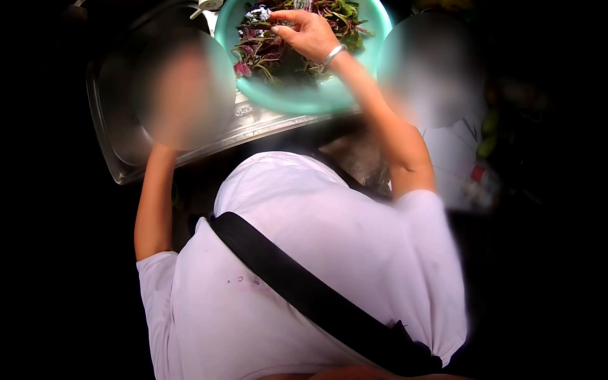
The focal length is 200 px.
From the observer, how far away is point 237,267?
0.143 metres

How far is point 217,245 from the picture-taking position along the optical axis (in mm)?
161

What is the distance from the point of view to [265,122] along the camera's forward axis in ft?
1.220

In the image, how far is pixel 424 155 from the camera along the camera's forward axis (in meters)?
0.250

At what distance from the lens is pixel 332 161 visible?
2.910 feet

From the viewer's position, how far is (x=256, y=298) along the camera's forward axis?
0.411 ft

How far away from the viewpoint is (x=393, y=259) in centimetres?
15.2

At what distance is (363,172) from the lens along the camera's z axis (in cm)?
64.1

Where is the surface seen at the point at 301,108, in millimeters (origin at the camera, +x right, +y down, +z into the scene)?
(-2, -159, 367)

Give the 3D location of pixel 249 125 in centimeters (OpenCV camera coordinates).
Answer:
(-10.6, -12.7, 36.9)

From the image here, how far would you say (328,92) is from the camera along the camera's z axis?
39.3 cm

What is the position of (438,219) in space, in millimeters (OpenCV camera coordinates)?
(163, 37, 190)
